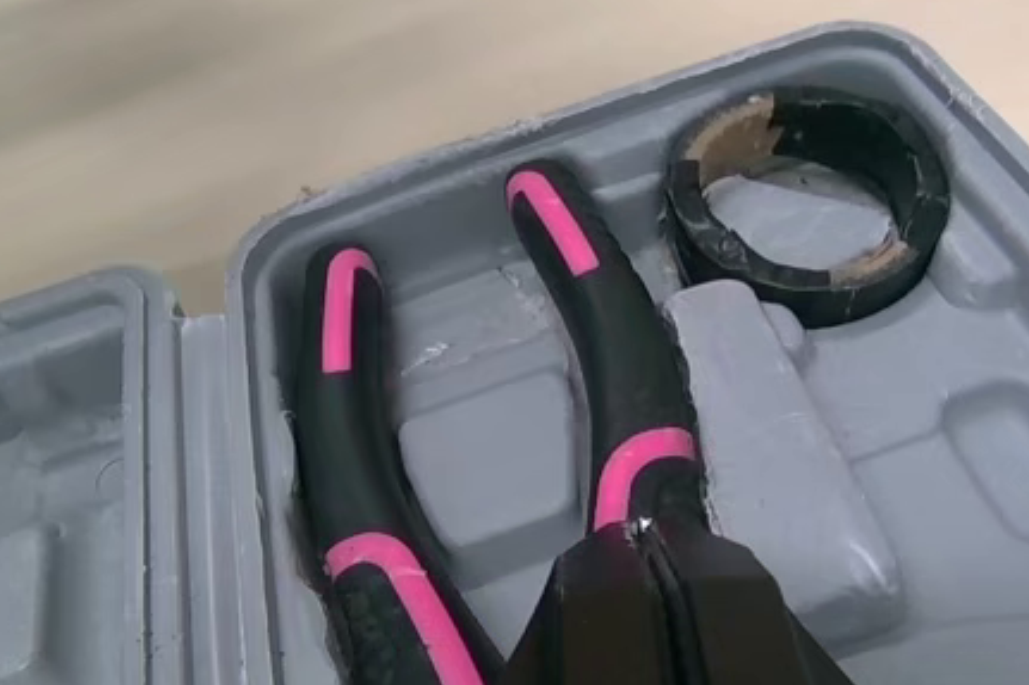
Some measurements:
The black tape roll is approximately 4.4 cm in width.
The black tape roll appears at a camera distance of 15.2 cm.
